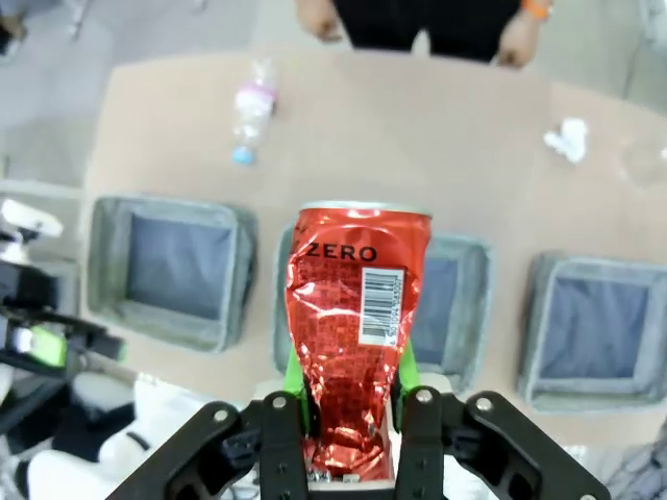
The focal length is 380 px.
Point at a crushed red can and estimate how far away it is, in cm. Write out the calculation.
Location: (355, 266)
Edges: (290, 329), (405, 348)
Size in the image = √((405 - 290)² + (348 - 329)²) = 117 px
Actual size ≈ 3.7 cm
Distance from the camera = focal length × actual size / size in the image = 380 × 3.7 / 117 = 12.0 cm
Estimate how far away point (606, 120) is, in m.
0.481
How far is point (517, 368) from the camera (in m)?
0.528
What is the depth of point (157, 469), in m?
0.082
